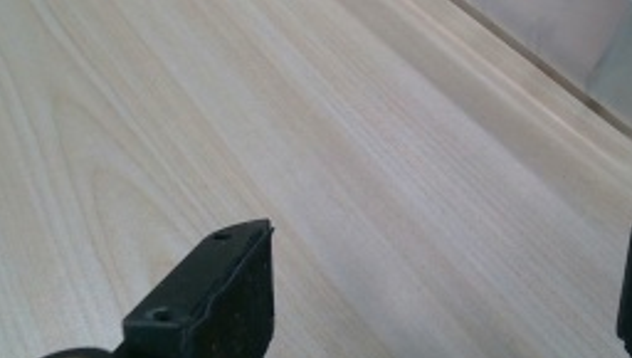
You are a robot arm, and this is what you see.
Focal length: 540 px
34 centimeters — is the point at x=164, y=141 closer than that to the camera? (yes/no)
yes

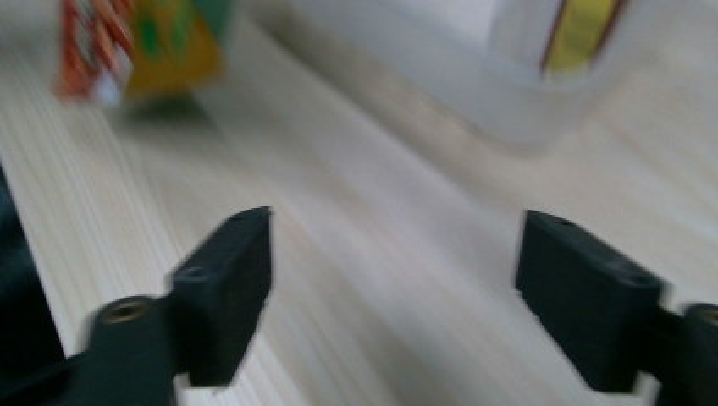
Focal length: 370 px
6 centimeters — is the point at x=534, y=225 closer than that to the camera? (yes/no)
no

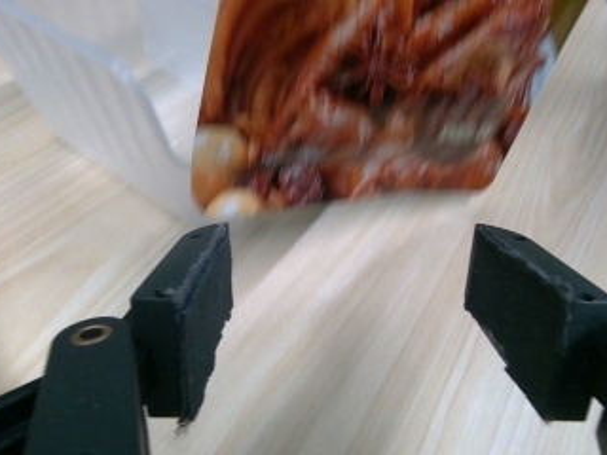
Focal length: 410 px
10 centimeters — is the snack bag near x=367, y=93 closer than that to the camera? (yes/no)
no

